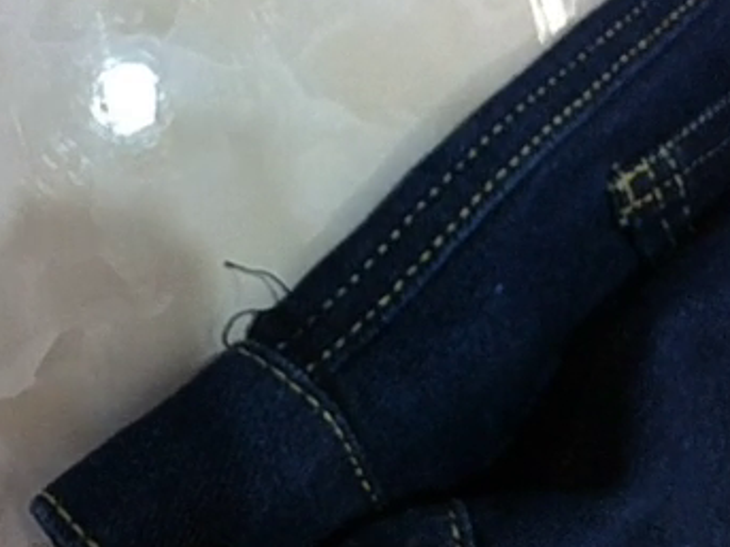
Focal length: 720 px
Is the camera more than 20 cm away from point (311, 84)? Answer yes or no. No
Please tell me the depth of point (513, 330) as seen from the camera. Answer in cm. 11.9 cm
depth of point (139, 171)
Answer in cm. 10.8 cm
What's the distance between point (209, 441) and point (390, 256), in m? 0.040 m
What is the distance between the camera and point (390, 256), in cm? 11.4 cm
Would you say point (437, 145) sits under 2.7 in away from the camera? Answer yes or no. No
